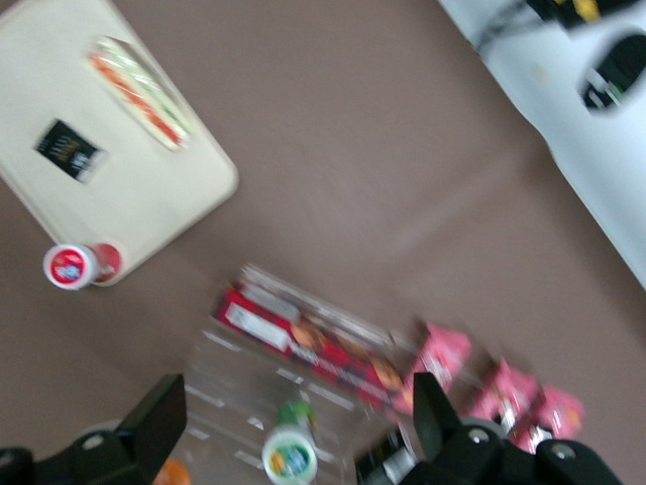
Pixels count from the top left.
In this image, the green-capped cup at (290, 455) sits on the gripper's left.
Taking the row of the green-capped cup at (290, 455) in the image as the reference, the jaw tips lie above it.
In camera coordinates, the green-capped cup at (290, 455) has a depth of 16 inches.
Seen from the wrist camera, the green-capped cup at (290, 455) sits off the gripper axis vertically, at 8 inches down.
